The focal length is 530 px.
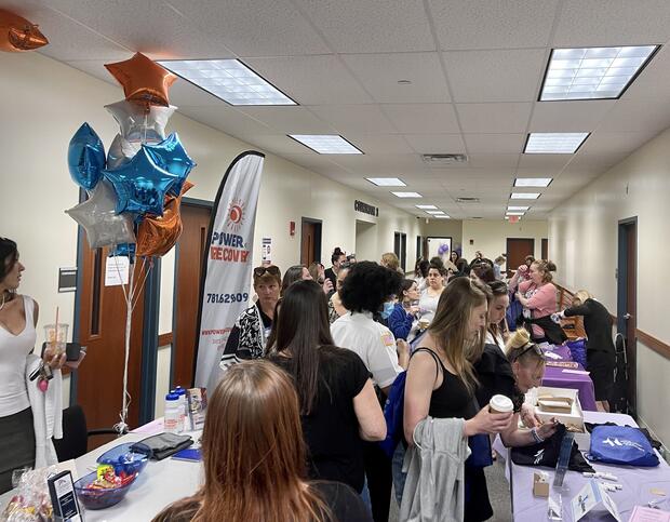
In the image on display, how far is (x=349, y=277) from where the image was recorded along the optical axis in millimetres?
2857

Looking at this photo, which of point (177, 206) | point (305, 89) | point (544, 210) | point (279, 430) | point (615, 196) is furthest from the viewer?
point (544, 210)

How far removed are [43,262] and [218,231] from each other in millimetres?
1105

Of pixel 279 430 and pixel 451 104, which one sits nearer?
pixel 279 430

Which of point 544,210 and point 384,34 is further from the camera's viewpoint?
point 544,210

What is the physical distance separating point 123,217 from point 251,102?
190cm

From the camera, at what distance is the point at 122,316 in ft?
13.5

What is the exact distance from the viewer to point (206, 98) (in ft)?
13.9

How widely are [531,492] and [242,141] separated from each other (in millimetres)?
4682

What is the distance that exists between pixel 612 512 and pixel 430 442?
2.21 ft

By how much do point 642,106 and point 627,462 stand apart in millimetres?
2849

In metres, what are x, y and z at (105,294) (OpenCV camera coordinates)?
(-1.69, 0.25, 3.92)

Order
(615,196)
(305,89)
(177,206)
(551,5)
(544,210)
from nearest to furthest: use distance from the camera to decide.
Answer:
1. (551,5)
2. (177,206)
3. (305,89)
4. (615,196)
5. (544,210)

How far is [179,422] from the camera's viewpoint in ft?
8.45

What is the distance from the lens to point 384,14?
8.46ft

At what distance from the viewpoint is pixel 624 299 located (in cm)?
636

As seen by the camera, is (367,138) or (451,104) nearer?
(451,104)

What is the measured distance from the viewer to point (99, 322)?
153 inches

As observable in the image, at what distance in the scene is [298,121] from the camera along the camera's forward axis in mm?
4930

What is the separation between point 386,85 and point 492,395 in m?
2.30

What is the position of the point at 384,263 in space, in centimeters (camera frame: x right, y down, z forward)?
(56, 2, 609)

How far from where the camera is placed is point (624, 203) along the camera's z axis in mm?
6387

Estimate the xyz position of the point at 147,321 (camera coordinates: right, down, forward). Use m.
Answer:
(-1.56, 0.50, 4.41)
